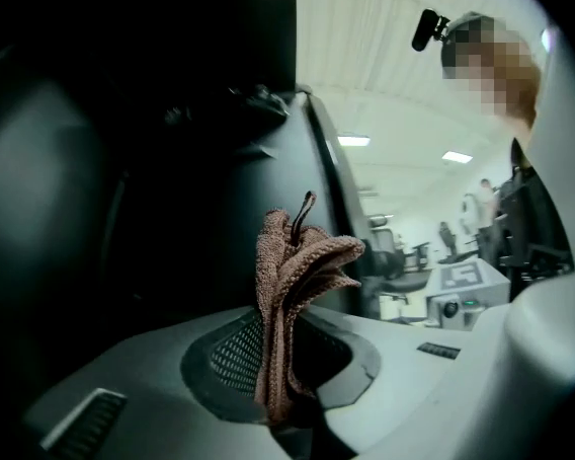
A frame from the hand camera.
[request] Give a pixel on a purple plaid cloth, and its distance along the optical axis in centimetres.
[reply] I can't see the purple plaid cloth here.
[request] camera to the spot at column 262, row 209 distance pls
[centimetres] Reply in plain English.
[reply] I'd say 16.7 cm.
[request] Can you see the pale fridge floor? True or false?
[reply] false
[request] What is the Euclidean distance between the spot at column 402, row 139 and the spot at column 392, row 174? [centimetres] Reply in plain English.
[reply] That's roughly 105.9 cm.
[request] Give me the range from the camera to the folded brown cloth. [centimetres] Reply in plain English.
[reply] Maybe 9.6 cm.
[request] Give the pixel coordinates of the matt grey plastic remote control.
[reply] I'd need a view that shows the matt grey plastic remote control, and this one doesn't.
